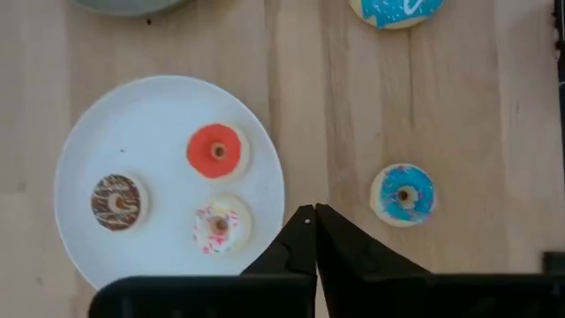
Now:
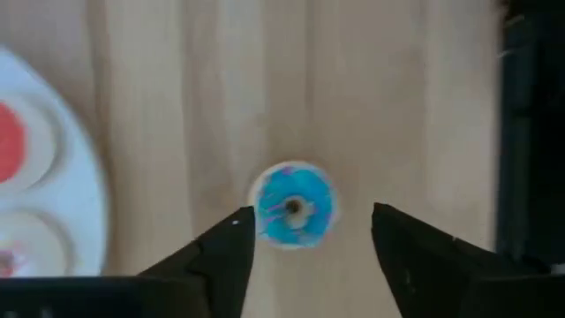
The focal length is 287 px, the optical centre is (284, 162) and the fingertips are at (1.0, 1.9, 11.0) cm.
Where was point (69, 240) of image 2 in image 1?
[252, 215]
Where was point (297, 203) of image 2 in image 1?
[406, 193]
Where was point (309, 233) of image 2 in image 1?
[418, 212]
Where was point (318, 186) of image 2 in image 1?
[423, 180]
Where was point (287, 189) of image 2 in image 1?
[402, 181]
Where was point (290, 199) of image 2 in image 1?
[402, 188]
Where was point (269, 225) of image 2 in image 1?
[389, 205]
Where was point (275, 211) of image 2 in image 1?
[392, 196]
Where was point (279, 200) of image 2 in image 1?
[396, 188]
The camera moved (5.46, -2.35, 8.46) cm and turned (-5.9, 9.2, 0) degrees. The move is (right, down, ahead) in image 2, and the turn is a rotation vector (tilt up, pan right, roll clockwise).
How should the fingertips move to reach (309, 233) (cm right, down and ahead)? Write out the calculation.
In image 1: (418, 212)
Lens distortion: small
Corrected for the turn = (418, 212) rotated by (5.9, -9.2, 0) degrees = (364, 180)
Parallax in x = 364 - 309 = 55 px
Pixels from centre = 364 - 284 = 80 px
Depth = (focal length × move right - pixels from centre × move ahead) / parallax = (287 × 5.46 - 80 × 8.46) / 55 = (1567.02 - 676.8) / 55 = 890.22 / 55 = 16.2 cm
Right of the camera = (x - centre x) × depth / focal length = (309 - 284) × 16.2 / 287 = 1.4 cm
Down from the camera = (y - centre y) × depth / focal length = (233 - 162) × 16.2 / 287 = 4.0 cm
From the fingertips = (right, down, depth) - fingertips = (1.4, 4.0, 16.2) - (1.0, 1.9, 11.0) = (0.4, 2.1, 5.2) cm
Between the fingers? no
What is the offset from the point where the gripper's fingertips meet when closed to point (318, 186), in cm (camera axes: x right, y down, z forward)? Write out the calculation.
In image 1: (423, 180)
Lens distortion: small
Corrected for the turn = (423, 180) rotated by (5.9, -9.2, 0) degrees = (370, 150)
Parallax in x = 370 - 318 = 52 px
Pixels from centre = 370 - 284 = 86 px
Depth = (focal length × move right - pixels from centre × move ahead) / parallax = (287 × 5.46 - 86 × 8.46) / 52 = (1567.02 - 727.56) / 52 = 839.46 / 52 = 16.1 cm
Right of the camera = (x - centre x) × depth / focal length = (318 - 284) × 16.1 / 287 = 1.9 cm
Down from the camera = (y - centre y) × depth / focal length = (186 - 162) × 16.1 / 287 = 1.3 cm
From the fingertips = (right, down, depth) - fingertips = (1.9, 1.3, 16.1) - (1.0, 1.9, 11.0) = (0.9, -0.6, 5.1) cm
Between the fingers? no
